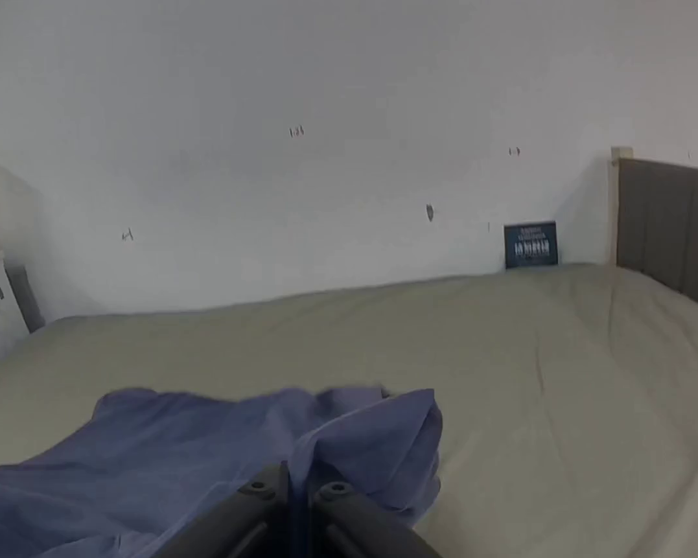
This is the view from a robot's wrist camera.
Input: How much distance separates the camera from point (360,221)?
A. 49.9 cm B. 225.1 cm C. 106.0 cm
Output: C. 106.0 cm
Input: What distance is point (215,544) from the camera at?
A. 2.7 cm B. 5.9 cm
Output: B. 5.9 cm
Input: Need depth of point (511,183) from the camera.
A. 192.0 cm B. 100.5 cm
Output: B. 100.5 cm
